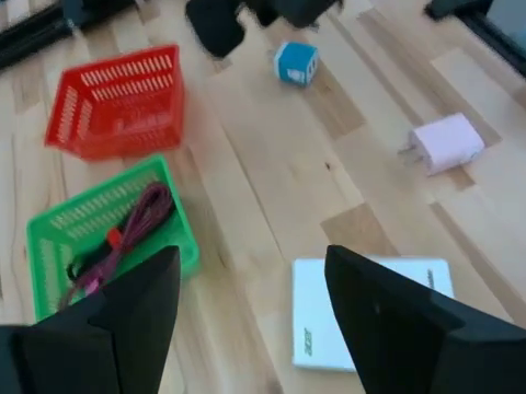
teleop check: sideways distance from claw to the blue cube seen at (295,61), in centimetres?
6.4 cm right.
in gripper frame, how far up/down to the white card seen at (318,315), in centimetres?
12.6 cm down.
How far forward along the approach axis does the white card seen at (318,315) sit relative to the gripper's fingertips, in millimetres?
137 mm.
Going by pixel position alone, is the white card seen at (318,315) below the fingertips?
Yes.
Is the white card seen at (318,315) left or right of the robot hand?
Right.
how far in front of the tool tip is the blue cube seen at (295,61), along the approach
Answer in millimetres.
305 mm.
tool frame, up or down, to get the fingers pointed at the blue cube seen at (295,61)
Up.
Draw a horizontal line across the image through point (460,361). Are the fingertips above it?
Yes.
